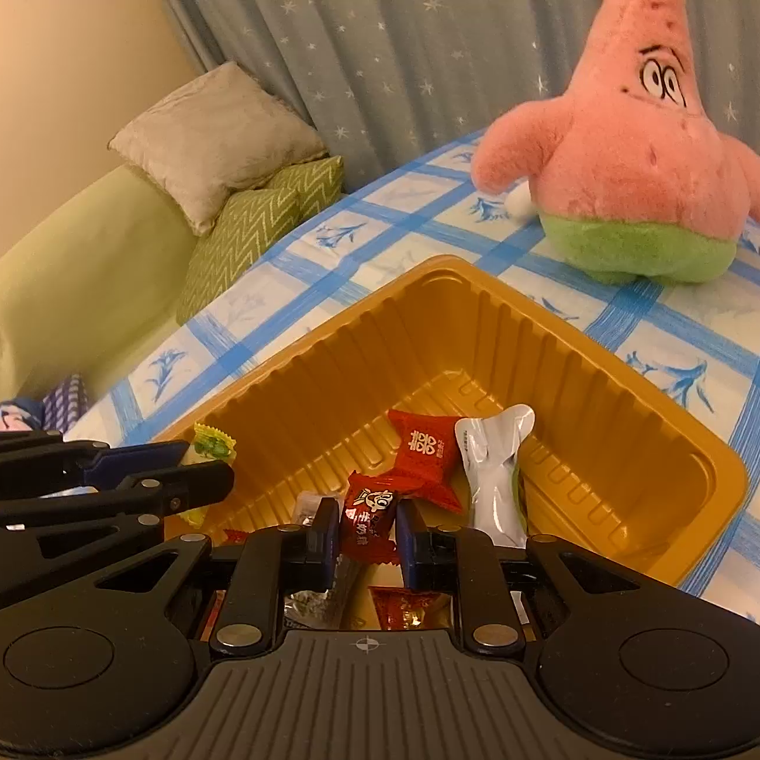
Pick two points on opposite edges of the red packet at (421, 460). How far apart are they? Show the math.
True size ≈ 3.3 cm
Endpoints: (395, 460), (458, 461)
Apparent size = √((458 - 395)² + (461 - 460)²) = 63 px
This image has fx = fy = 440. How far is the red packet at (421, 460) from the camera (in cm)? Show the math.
Distance from the camera = focal length × true size / apparent size = 440 × 3.3 / 63 = 23.0 cm
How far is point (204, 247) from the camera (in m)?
0.935
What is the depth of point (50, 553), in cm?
9.0
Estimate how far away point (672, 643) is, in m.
0.047
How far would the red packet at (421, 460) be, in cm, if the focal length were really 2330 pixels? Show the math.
Distance from the camera = focal length × true size / apparent size = 2330 × 3.3 / 63 = 122.0 cm
